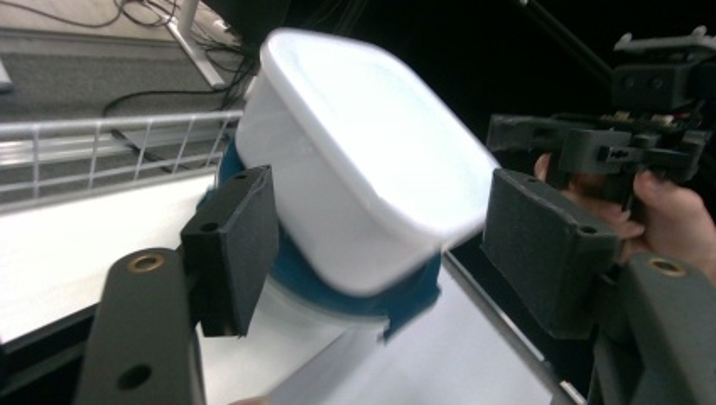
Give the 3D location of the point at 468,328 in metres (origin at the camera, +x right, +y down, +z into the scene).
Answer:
(0.187, 0.213, 0.619)

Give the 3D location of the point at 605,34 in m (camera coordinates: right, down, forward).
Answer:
(0.765, -0.522, 1.125)

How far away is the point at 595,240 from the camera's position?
0.245 feet

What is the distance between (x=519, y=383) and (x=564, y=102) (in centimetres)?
93.4

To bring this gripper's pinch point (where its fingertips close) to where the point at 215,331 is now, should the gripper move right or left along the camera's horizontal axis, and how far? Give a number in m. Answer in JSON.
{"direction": "left", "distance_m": 0.037}

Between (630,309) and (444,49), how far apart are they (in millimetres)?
1435

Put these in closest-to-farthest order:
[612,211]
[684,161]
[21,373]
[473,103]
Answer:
[21,373]
[684,161]
[612,211]
[473,103]

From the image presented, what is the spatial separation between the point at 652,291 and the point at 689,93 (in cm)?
26.8

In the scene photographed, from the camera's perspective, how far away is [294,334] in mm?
428

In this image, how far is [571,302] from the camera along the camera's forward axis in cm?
8.0

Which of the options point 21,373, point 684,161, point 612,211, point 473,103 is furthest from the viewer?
point 473,103

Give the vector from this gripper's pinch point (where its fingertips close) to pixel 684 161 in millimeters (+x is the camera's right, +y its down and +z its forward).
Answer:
(183, -19, 102)

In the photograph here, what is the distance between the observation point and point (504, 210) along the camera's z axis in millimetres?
102

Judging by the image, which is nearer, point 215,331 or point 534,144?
point 215,331

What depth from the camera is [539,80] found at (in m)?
1.20

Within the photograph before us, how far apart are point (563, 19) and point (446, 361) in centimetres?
116.4

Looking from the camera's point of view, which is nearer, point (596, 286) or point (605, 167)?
point (596, 286)

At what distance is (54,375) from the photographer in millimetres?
61

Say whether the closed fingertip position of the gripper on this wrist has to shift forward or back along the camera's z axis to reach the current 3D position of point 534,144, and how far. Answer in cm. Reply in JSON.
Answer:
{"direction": "forward", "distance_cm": 17.0}

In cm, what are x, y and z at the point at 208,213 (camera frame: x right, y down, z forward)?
(-3.5, 0.2, 8.4)

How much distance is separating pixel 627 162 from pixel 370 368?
1.236 ft

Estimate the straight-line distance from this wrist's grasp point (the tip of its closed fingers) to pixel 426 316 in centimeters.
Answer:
52.2

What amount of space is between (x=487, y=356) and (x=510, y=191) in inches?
23.05

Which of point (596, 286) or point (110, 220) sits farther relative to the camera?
point (110, 220)

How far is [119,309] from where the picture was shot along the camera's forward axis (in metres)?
0.06

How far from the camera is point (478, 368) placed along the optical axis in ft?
1.88

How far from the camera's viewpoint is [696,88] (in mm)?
244
